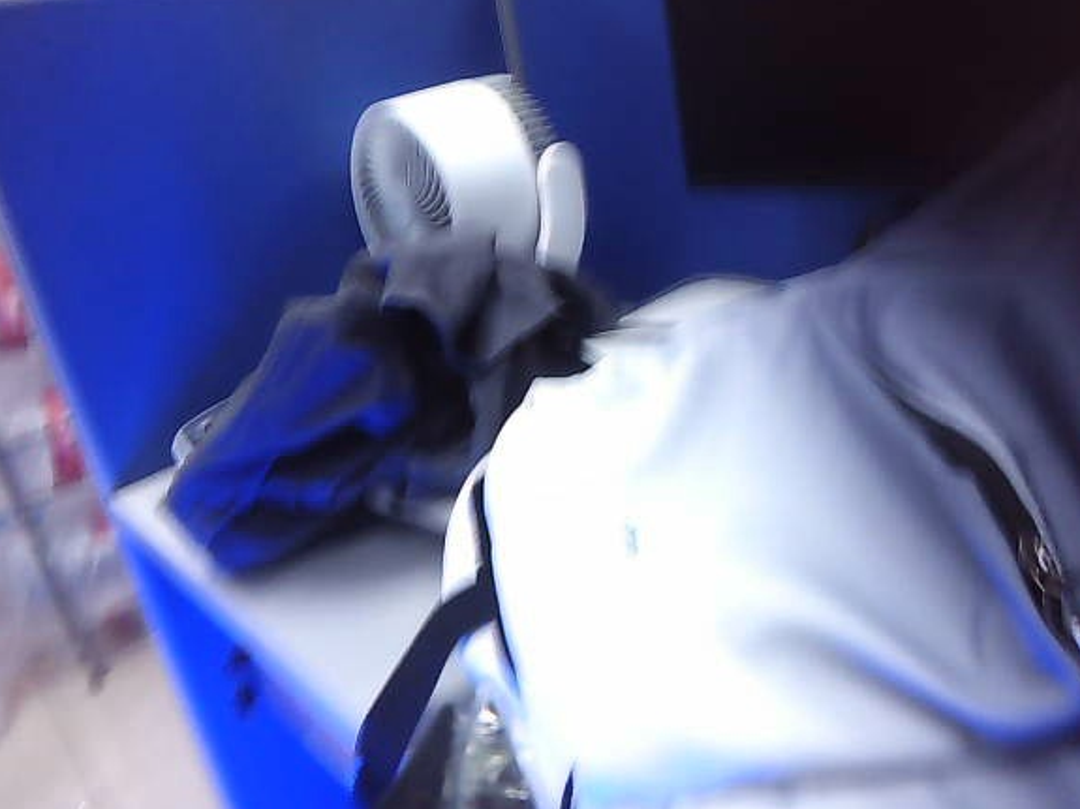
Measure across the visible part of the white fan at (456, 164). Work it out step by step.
Real span ≈ 24.0 cm
Edges: (351, 154), (583, 177)
Span in the image = √((583 − 351)² + (177 − 154)²) = 233 px
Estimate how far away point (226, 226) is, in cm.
86.6
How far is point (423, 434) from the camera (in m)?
0.585
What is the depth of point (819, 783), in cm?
29.6
